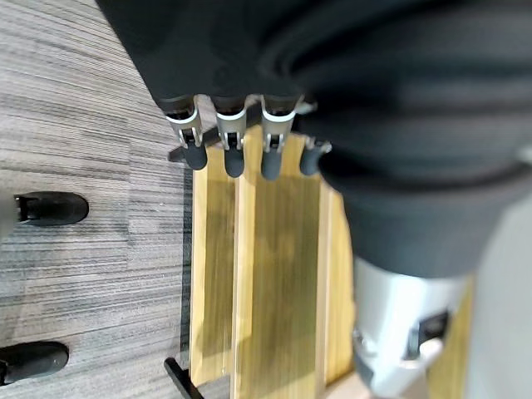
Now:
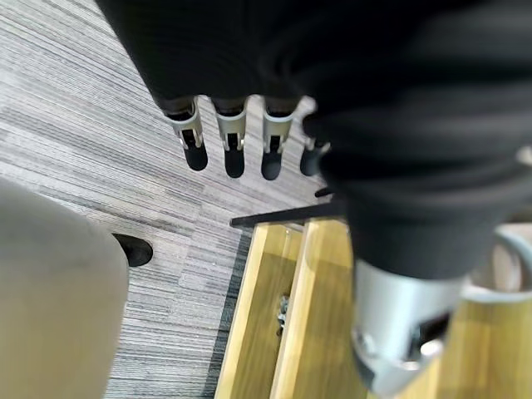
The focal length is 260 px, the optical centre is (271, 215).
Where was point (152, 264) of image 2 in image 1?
[92, 217]
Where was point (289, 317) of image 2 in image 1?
[237, 232]
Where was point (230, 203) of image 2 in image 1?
[163, 135]
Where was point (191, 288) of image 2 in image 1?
[144, 232]
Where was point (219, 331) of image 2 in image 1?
[183, 266]
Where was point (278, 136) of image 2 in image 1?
on the gripper
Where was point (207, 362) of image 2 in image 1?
[179, 295]
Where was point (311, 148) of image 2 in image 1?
on the gripper
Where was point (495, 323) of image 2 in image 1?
hidden
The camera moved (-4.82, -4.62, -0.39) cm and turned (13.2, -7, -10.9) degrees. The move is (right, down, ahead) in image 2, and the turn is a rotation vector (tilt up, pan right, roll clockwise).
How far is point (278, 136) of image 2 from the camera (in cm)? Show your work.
Match in image 1: it moves with the camera, so can't triangulate
Estimated depth: about 13.7 cm
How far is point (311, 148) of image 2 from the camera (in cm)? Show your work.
Match in image 1: it moves with the camera, so can't triangulate
Estimated depth: about 12.4 cm
